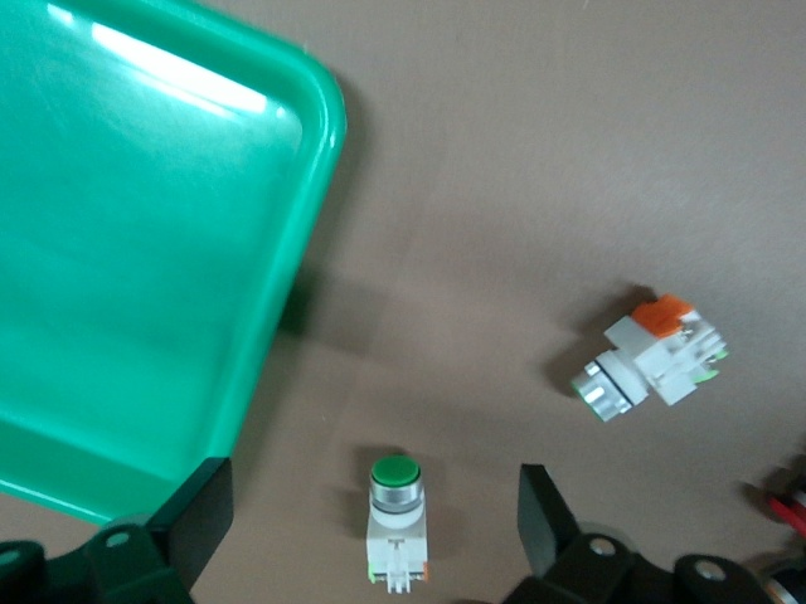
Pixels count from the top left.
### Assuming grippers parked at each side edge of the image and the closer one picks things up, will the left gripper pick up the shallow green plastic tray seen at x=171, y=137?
yes

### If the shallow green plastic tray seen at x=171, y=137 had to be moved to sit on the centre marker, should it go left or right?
right

